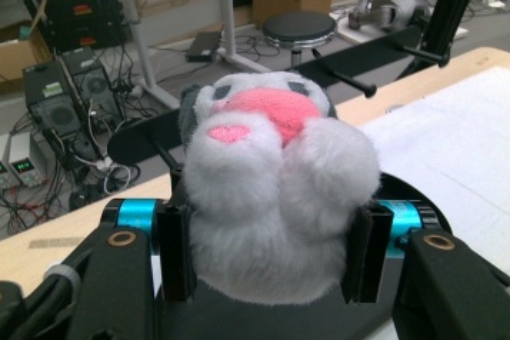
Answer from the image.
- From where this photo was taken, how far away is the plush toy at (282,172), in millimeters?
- 69 mm
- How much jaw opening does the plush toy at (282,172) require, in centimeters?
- 4.3 cm
